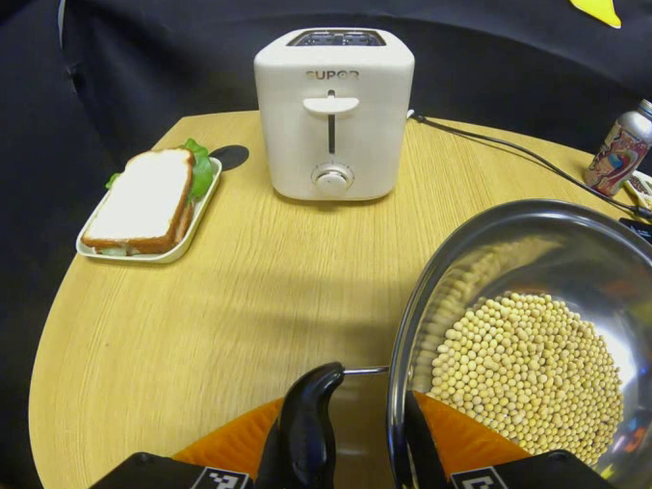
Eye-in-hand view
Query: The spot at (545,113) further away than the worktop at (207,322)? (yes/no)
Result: yes
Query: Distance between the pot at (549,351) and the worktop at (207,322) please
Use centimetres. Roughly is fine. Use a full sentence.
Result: In the real scene, the pot at (549,351) and the worktop at (207,322) are separated by 25 centimetres, point to point.
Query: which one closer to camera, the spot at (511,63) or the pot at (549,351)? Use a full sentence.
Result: Of the spot at (511,63) and the pot at (549,351), the shallower in depth is the pot at (549,351).
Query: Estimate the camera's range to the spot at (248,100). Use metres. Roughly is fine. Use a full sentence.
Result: The camera sees the spot at (248,100) at a depth of 0.46 metres.
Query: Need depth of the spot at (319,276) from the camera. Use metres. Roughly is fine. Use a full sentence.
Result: Seen from the camera, the spot at (319,276) lies at a depth of 0.23 metres.
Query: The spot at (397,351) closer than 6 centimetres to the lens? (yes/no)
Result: no
